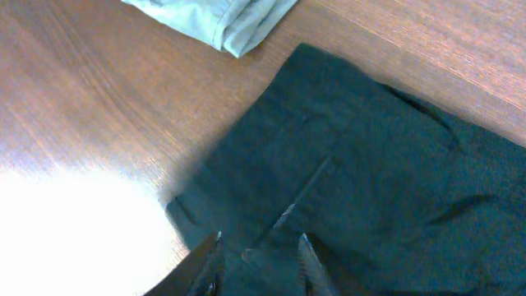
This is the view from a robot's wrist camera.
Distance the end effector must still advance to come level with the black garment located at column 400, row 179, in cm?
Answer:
15.5 centimeters
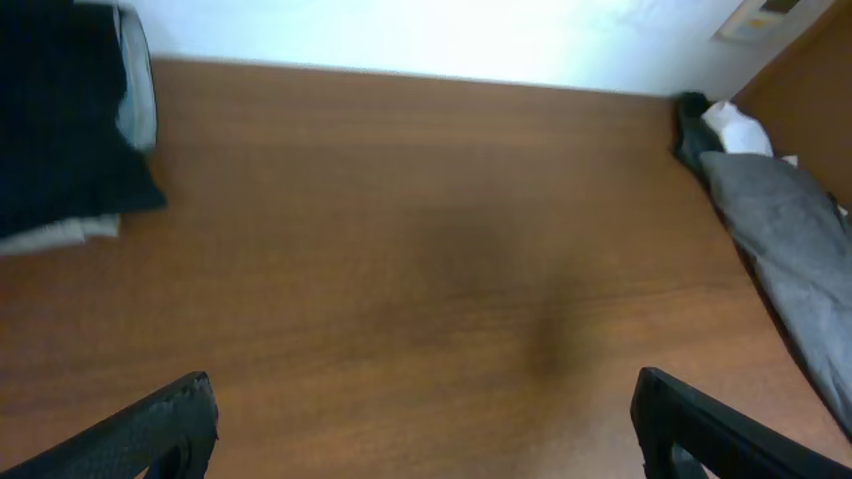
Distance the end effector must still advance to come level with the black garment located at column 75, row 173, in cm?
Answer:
26.2 centimeters
